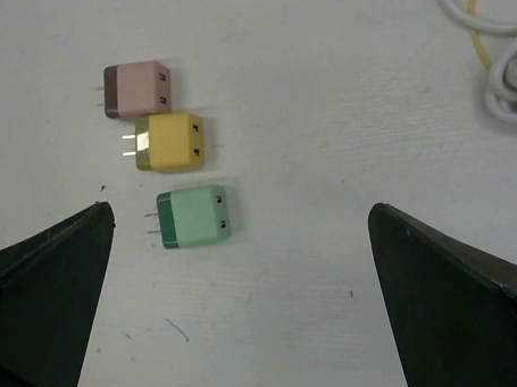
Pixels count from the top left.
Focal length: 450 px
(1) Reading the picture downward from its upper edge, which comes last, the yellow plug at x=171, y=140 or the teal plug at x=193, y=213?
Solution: The teal plug
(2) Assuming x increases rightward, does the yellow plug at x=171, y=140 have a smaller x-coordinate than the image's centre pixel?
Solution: Yes
